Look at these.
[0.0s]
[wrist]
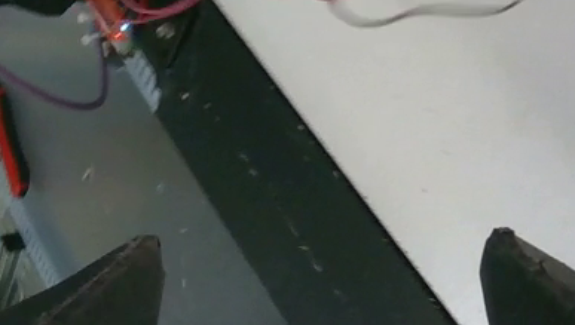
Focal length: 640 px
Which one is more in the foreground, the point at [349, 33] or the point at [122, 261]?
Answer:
The point at [122, 261].
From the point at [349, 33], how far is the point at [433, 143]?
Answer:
3.6 inches.
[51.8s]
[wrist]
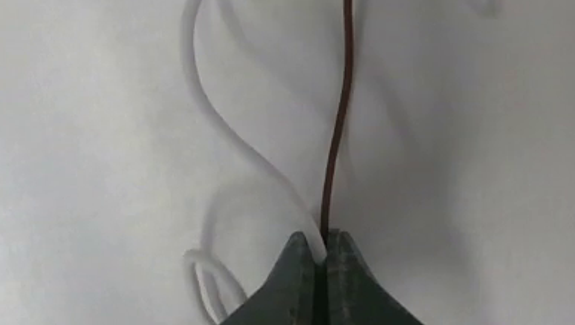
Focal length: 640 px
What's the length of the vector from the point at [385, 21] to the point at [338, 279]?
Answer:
2.2 inches.
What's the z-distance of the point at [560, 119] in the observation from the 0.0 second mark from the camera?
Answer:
12.4 inches.
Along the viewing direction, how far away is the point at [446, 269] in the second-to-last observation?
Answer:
14.9 inches.
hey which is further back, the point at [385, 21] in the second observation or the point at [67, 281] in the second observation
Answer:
The point at [67, 281] in the second observation.
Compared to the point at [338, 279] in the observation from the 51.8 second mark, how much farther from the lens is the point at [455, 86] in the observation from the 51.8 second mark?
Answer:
1.1 inches.
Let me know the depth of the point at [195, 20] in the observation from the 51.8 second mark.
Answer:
5.3 inches.
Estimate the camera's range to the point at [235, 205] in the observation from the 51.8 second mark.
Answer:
5.8 inches.
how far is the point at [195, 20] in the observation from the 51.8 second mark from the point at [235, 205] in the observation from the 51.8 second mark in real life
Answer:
1.7 inches.
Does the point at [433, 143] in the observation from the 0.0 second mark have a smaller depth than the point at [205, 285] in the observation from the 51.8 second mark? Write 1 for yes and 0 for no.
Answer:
0
